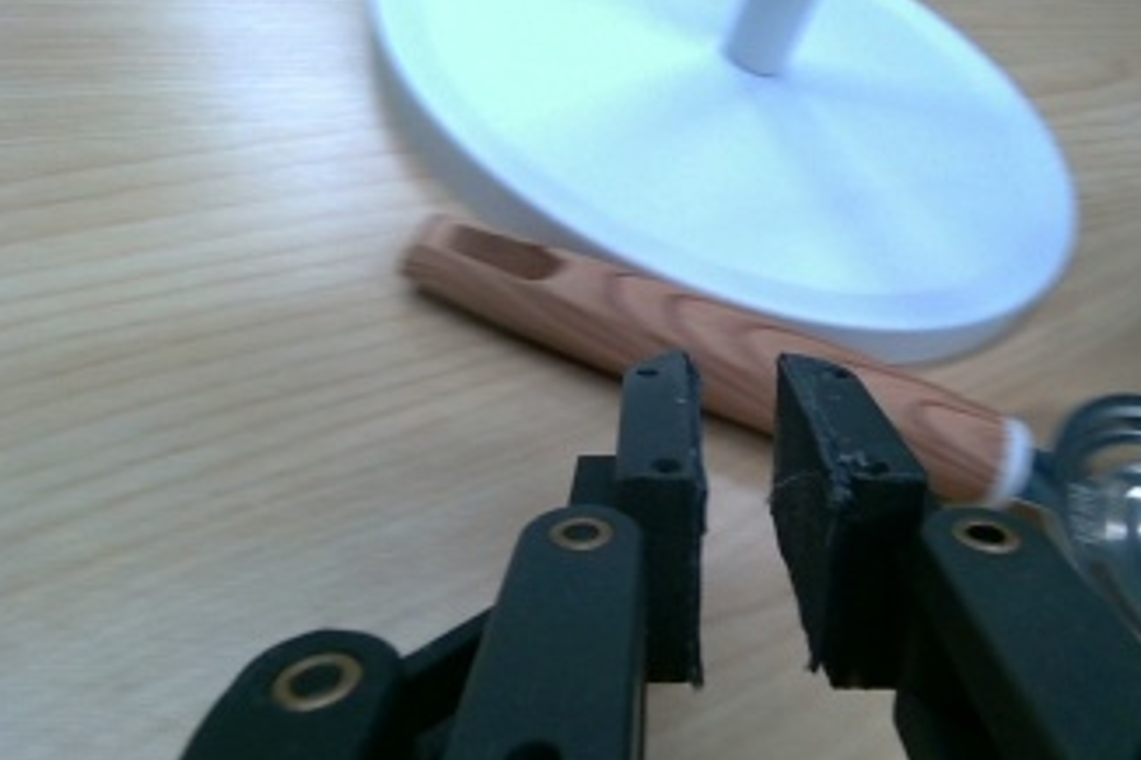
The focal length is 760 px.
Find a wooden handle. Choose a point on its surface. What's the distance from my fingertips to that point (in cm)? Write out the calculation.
Where the fingertips would meet: at (726, 419), depth ≈ 11.2 cm
Wooden handle: at (600, 309), depth ≈ 14.2 cm
Ahead = object depth - fingertip depth = 14.2 - 11.2 = 3.0 cm
Right of the fingertips ≈ -2.1 cm
Down from the fingertips ≈ -2.0 cm
Straight-line distance = √(ahead² + right² + down²) = √(3.0² + (-2.1)² + (-2.0)²) = 4.2 cm
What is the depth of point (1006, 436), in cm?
14.3
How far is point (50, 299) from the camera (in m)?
0.12
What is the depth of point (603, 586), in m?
0.07
